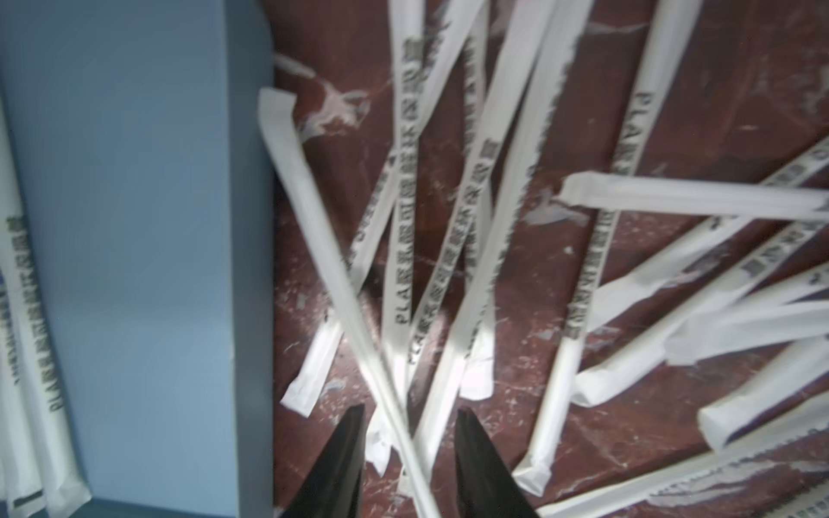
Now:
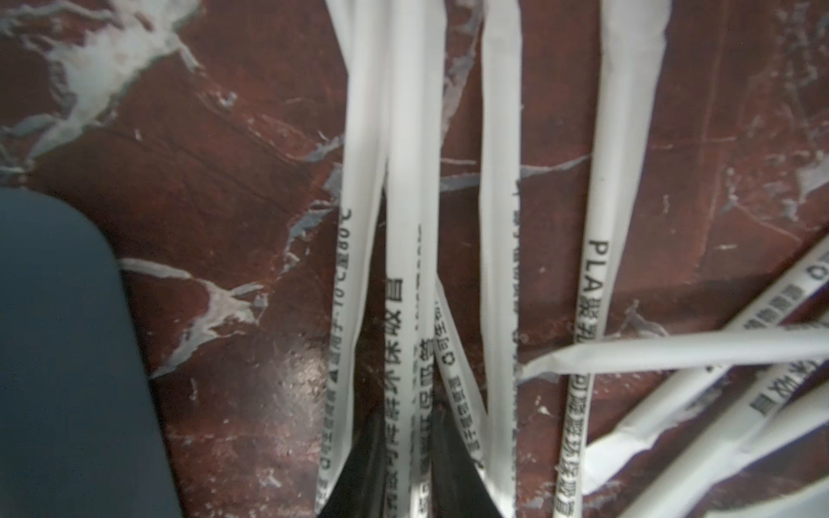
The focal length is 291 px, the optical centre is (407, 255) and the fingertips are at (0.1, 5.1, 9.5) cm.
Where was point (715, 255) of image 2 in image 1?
[738, 134]
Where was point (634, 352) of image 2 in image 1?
[657, 189]
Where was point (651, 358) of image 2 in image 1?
[671, 198]
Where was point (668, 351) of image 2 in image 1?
[687, 195]
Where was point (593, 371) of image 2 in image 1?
[619, 206]
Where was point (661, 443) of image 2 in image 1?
[658, 299]
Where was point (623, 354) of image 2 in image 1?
[648, 188]
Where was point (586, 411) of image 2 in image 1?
[606, 247]
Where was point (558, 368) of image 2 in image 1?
[589, 194]
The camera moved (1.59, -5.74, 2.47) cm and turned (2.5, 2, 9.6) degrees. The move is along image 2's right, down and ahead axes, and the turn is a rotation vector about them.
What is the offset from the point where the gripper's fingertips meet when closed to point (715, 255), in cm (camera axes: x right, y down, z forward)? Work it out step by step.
In image 1: (738, 134)
Lens distortion: small
Corrected for the turn = (738, 134) rotated by (-2.5, -2, -9.6) degrees = (687, 103)
Disparity in y = 103 - 255 = -152 px
Pixels from centre = 103 - 255 = -152 px
Depth = (focal length × move down - pixels from centre × move ahead) / disparity = (291 × (-5.74) - (-152) × 2.47) / (-152) = (-1670.34 - (-375.44)) / (-152) = -1294.9 / (-152) = 8.5 cm
Right of the camera = (x - centre x) × depth / focal length = (715 - 407) × 8.5 / 291 = 9.0 cm
Down from the camera = (y - centre y) × depth / focal length = (255 - 255) × 8.5 / 291 = 0.0 cm
From the fingertips = (right, down, depth) - fingertips = (9.0, 0.0, 8.5) - (0.1, 5.1, 9.5) = (8.9, -5.1, -1.0) cm
Between the fingers? no
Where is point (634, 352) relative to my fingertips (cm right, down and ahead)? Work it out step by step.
In image 1: (657, 189)
Lens distortion: small
Corrected for the turn = (657, 189) rotated by (-2.5, -2, -9.6) degrees = (624, 166)
Disparity in y = 166 - 352 = -186 px
Pixels from centre = 166 - 255 = -89 px
Depth = (focal length × move down - pixels from centre × move ahead) / disparity = (291 × (-5.74) - (-89) × 2.47) / (-186) = (-1670.34 - (-219.83)) / (-186) = -1450.51 / (-186) = 7.8 cm
Right of the camera ≈ 6.1 cm
Down from the camera ≈ 2.4 cm
From the fingertips = (right, down, depth) - fingertips = (6.1, 2.4, 7.8) - (0.1, 5.1, 9.5) = (6.0, -2.7, -1.7) cm
Between the fingers? no
